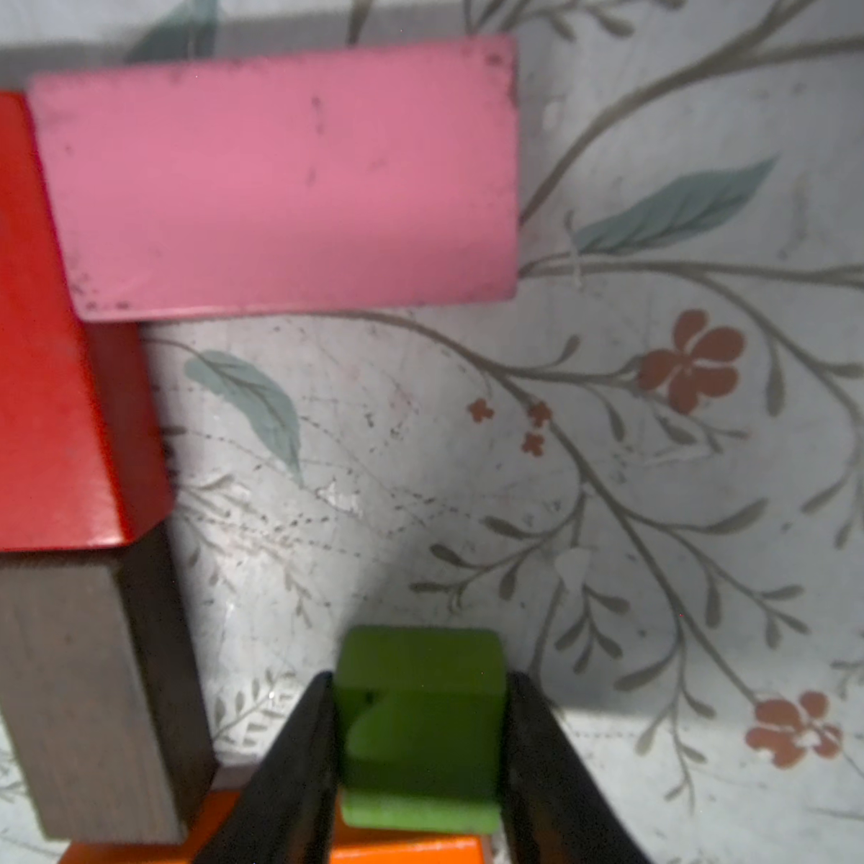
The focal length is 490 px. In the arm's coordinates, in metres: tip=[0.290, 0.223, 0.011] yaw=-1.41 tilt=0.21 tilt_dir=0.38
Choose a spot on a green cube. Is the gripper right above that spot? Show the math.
Green cube: at (420, 723)
Going straight down, the gripper lands at: (429, 700)
Offset right in the picture ≈ -0.001 m
Offset up in the picture ≈ 0.007 m, ignoring height (the point only appears below the landing spot because of the viewpoint)
Picture right, in the arm's axes = (cos(yaw), sin(yaw)) = (cos(-1.41), sin(-1.41)) = (0.160, -0.987)
Picture up, in the arm's axes = (-sin(yaw), cos(yaw)) = (0.987, 0.160)
Move = offset right × picture right + offset up × picture up = -0.001 × (0.160, -0.987) + 0.007 × (0.987, 0.160) = (0.007, 0.002) m
Goal = tip + move = (0.290, 0.223) + (0.007, 0.002) = (0.297, 0.225) m
Distance to move = √(0.007² + 0.002²) = 0.007 m
Lined up (within 0.02 m)? 0.007 < 0.02, so yes
